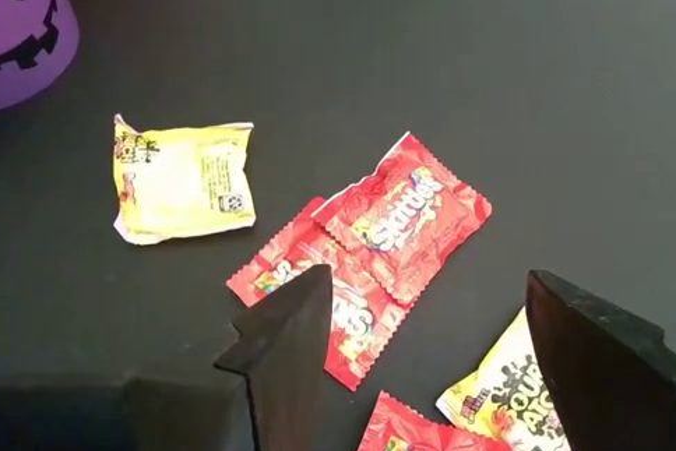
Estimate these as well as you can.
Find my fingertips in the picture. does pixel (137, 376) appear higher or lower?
lower
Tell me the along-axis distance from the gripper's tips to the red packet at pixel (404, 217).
0.142 metres
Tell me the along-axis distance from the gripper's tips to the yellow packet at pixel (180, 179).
0.137 metres
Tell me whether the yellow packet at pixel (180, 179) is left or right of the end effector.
left
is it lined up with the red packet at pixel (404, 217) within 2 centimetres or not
no
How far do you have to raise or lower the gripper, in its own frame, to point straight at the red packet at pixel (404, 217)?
down by 0.039 metres
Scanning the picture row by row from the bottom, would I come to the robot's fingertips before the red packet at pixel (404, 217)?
yes
